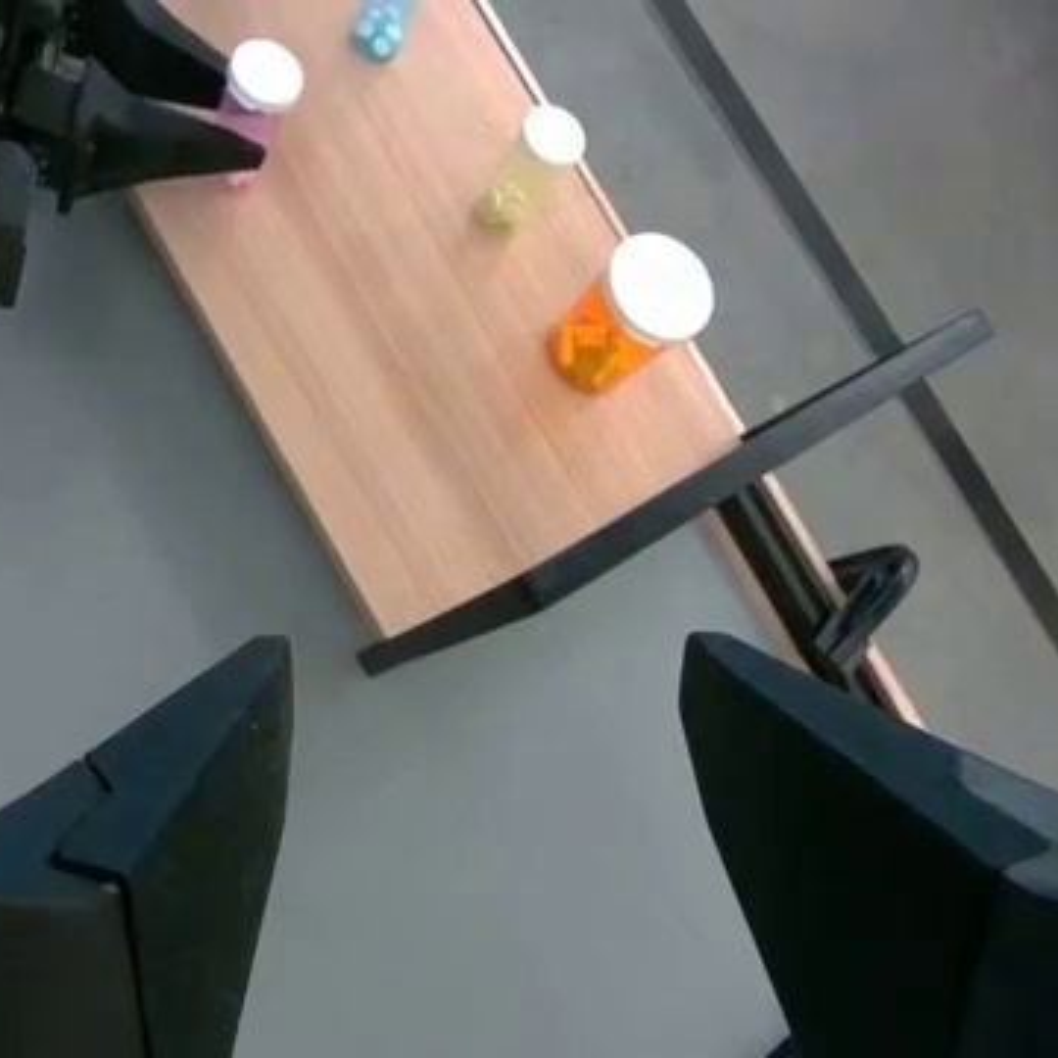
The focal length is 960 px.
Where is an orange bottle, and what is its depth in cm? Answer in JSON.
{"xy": [639, 312], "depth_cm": 36.4}
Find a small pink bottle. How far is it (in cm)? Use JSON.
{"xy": [265, 72], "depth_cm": 35.5}
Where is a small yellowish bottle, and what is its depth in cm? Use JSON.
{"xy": [548, 151], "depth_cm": 37.4}
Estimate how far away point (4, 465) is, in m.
0.39
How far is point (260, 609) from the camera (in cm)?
40.1
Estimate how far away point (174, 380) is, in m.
0.41
